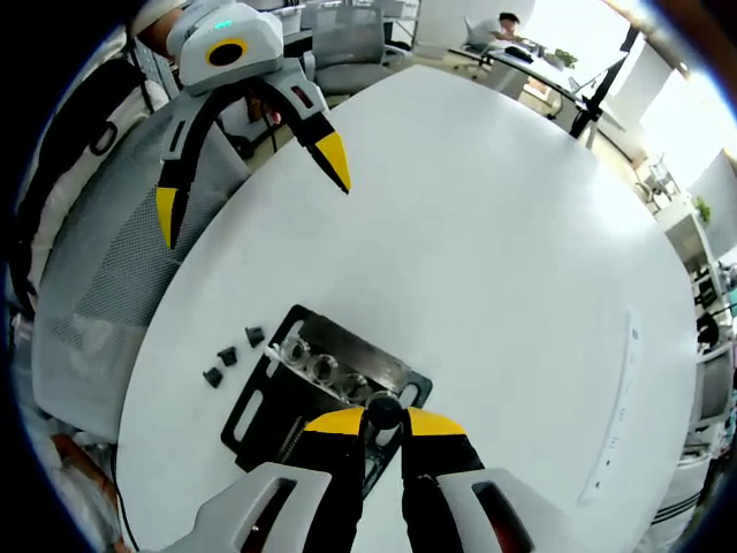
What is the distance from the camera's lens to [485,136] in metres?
0.320

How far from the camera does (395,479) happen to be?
16.7 cm

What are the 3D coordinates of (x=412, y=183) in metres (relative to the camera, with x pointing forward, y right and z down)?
(0.267, 0.040, -0.127)

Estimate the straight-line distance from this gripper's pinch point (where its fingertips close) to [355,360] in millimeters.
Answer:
42

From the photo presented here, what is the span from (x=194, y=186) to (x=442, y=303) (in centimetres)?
31.9

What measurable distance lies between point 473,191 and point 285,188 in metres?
0.230

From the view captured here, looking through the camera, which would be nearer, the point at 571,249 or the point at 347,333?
the point at 347,333

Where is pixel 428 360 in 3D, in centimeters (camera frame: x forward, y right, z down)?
(20.4, 4.3, 5.9)

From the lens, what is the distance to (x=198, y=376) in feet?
0.601

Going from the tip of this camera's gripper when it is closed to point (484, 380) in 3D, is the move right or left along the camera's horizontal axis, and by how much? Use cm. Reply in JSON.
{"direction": "right", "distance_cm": 9.2}

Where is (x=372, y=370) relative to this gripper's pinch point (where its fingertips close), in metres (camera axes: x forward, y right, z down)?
(0.031, -0.009, -0.009)

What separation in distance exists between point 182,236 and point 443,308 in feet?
1.058

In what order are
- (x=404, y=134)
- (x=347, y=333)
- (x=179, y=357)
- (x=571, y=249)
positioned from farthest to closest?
(x=404, y=134), (x=571, y=249), (x=179, y=357), (x=347, y=333)

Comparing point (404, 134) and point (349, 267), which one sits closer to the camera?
point (349, 267)

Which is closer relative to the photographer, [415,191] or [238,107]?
[415,191]

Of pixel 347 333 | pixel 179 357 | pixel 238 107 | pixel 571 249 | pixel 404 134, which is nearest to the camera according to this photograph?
pixel 347 333

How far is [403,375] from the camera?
0.158m

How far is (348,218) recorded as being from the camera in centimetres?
24.6

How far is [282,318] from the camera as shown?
0.208m

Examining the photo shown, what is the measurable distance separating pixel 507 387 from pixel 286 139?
164.3 cm

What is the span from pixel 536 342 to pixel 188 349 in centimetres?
36.0

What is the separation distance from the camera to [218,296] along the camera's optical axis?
21.0 cm

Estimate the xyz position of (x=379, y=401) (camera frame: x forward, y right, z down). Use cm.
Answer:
(12.2, 0.0, 5.9)

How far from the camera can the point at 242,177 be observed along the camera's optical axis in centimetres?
26.3

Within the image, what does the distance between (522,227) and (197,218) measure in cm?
40.9

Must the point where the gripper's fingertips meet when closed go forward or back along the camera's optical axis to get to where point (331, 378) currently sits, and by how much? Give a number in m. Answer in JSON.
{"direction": "forward", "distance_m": 0.022}

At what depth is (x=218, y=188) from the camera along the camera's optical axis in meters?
0.242
